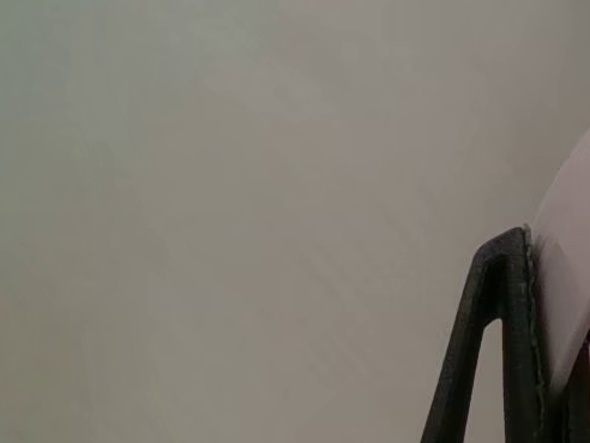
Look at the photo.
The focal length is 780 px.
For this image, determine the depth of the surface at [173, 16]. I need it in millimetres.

568 millimetres

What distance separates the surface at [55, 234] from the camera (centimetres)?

54.4 centimetres

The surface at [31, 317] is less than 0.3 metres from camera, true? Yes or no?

no

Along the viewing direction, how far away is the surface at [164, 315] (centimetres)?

49.7 centimetres

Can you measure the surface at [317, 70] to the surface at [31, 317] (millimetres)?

237 millimetres

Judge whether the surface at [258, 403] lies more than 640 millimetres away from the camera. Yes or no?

no

